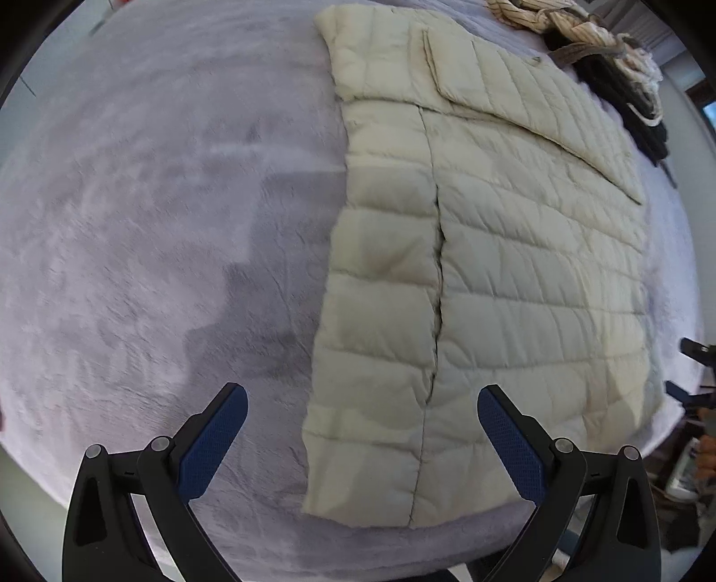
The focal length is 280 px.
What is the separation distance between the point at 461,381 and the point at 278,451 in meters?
0.104

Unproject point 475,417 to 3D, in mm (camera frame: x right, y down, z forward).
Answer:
(58, 58, 124)

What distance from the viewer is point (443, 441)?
0.118 metres

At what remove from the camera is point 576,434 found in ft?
0.471

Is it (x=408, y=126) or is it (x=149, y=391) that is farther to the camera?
(x=408, y=126)

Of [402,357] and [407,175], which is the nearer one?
[402,357]

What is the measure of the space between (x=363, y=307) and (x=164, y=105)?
0.252 meters

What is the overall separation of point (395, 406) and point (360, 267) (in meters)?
0.070

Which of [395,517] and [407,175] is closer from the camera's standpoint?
[395,517]

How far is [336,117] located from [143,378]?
0.225m

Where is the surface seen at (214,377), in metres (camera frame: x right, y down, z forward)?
(-0.082, 0.041, 0.135)

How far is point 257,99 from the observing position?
16.9 centimetres

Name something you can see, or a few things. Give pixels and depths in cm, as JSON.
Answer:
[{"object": "cream quilted puffer jacket", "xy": [483, 268], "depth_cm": 14.2}]

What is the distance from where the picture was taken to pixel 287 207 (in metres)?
0.159

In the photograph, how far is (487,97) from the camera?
0.619 feet

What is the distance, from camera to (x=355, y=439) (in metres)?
0.114

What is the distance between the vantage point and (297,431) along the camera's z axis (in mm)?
138

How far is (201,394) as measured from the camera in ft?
0.433
